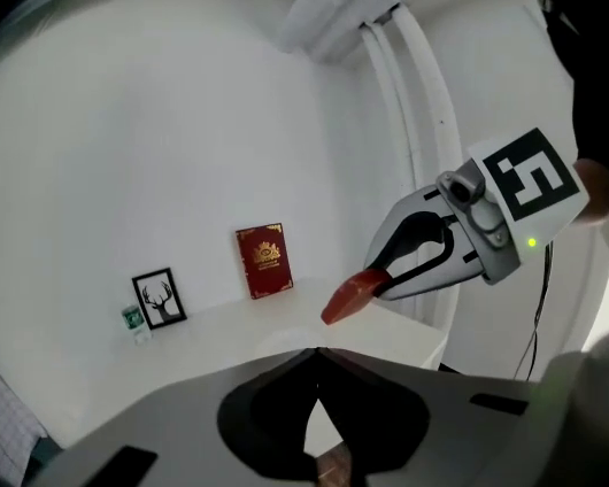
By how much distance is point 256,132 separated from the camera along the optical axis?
2.182 feet

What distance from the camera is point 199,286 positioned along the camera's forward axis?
593 mm

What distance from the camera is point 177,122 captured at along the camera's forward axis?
20.40 inches

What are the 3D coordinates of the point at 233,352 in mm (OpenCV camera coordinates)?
(-170, 255, 351)

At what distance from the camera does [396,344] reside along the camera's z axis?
292 mm

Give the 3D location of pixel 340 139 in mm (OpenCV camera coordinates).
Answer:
(188, -559, 852)

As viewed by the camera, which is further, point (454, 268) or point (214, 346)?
point (214, 346)

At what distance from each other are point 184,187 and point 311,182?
1.743 ft

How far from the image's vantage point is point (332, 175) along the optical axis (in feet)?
2.755

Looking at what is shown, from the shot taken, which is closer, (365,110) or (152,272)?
(152,272)

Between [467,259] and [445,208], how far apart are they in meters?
0.049

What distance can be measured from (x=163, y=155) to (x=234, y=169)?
27.6 centimetres

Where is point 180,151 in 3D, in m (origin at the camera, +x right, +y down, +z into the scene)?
(-0.458, -0.352, 0.538)

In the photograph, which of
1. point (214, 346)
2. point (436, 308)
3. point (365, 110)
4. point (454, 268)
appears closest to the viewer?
point (454, 268)

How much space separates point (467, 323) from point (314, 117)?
1199 millimetres

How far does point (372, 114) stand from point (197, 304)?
1.321 metres

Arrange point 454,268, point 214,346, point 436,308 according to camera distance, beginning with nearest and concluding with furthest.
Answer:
point 454,268
point 214,346
point 436,308

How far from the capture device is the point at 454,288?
55.6cm

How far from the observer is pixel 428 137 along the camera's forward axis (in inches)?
20.35

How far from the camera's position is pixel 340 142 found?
2.793ft

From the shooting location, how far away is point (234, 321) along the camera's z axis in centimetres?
50.0

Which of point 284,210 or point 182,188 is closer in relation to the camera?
point 182,188

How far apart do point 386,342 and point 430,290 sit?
0.250 metres
